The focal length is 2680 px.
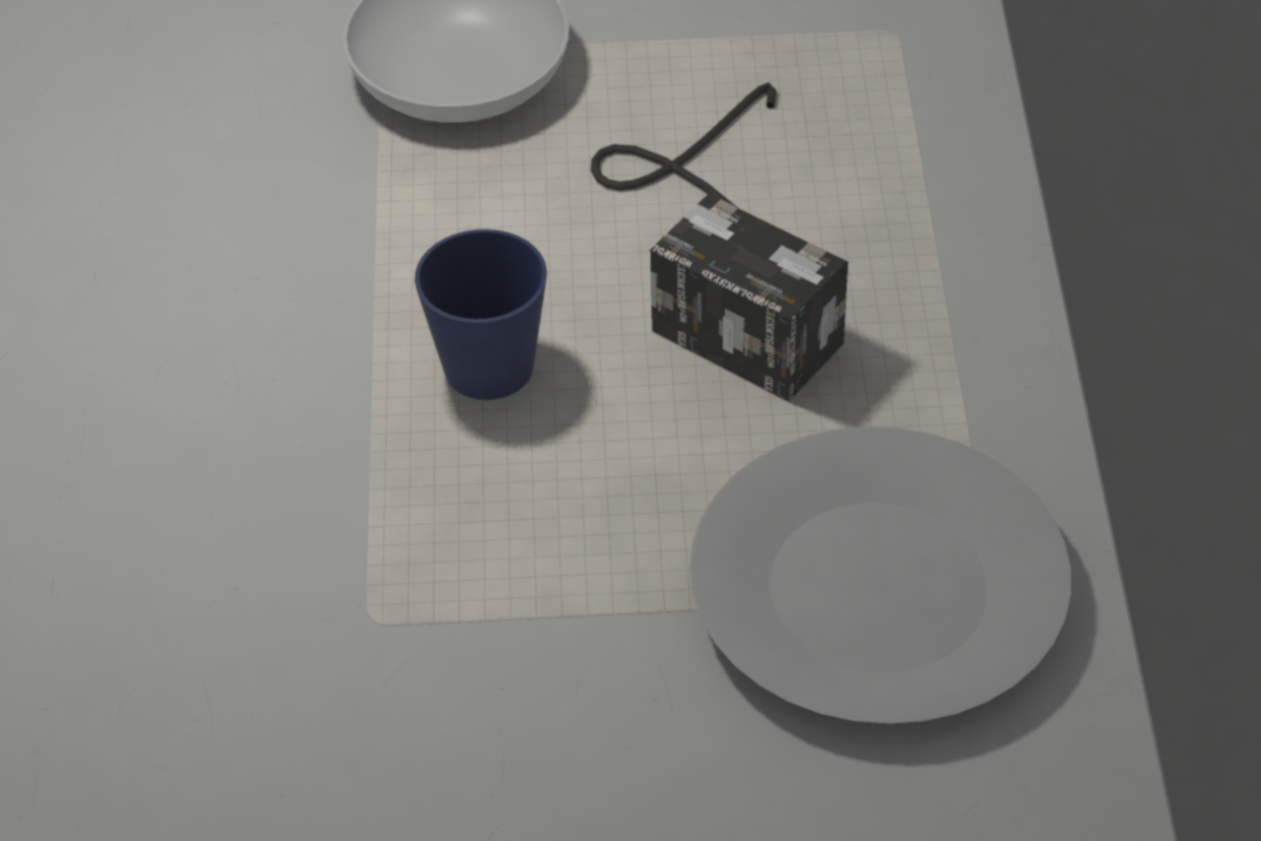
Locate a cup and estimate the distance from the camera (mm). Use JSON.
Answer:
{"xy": [484, 291], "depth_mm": 1821}

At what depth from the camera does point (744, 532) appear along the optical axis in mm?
1710

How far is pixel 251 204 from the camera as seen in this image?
1943mm

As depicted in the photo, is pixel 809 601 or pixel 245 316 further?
pixel 245 316

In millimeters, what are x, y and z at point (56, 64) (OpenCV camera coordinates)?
(-439, -273, 2052)

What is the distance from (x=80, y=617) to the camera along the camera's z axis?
5.548ft

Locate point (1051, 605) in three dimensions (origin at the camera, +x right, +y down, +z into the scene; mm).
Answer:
(260, 114, 1657)

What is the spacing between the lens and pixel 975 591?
1684 mm

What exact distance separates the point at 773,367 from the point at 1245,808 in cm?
77.6

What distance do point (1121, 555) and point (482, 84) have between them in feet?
2.750

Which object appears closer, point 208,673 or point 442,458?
point 208,673

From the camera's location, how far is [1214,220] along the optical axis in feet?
9.190

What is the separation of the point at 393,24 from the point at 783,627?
25.11 inches

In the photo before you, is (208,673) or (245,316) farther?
(245,316)

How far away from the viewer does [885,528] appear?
1.720m

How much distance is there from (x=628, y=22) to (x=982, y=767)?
2.394ft

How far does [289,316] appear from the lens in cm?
186.6

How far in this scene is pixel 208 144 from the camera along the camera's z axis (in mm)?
1987
